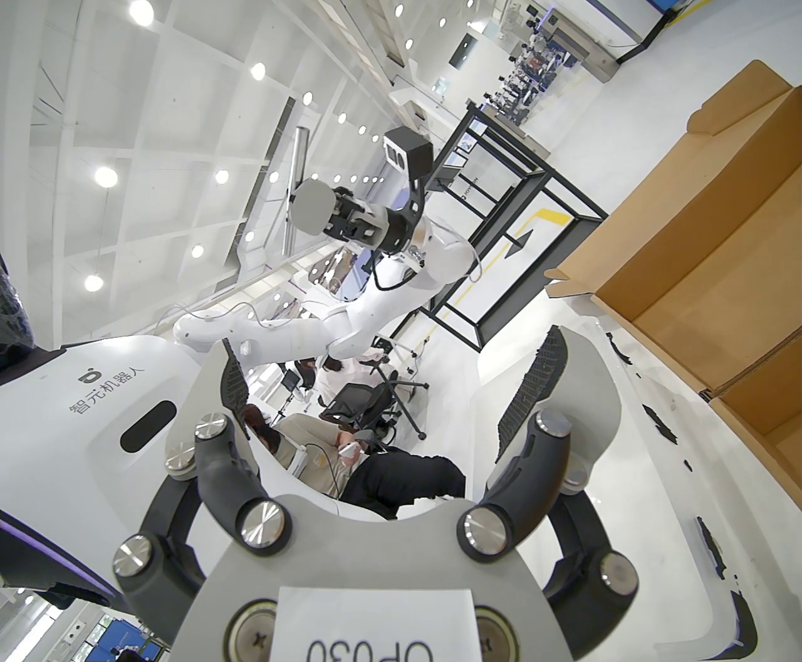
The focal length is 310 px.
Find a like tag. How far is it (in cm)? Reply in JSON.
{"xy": [376, 627], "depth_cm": 4.6}
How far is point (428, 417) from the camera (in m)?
2.592
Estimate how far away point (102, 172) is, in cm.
276.1
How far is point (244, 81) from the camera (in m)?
3.381
